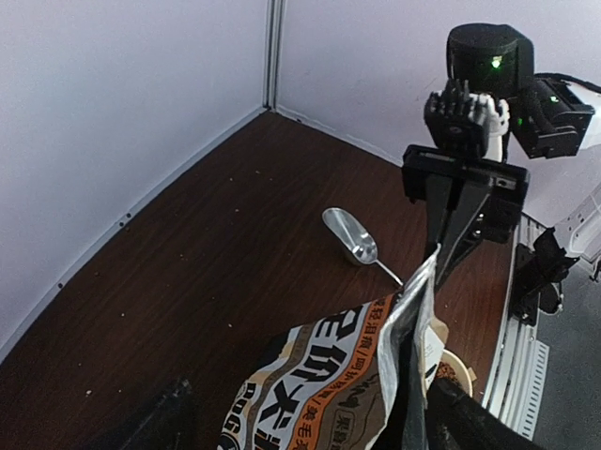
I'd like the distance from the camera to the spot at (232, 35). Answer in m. 0.58
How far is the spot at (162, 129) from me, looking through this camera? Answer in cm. 56
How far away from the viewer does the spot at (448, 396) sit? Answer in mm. 78
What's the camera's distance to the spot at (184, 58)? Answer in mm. 505
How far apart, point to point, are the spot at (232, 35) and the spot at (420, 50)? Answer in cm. 40
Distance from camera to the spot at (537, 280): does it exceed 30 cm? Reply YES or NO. YES
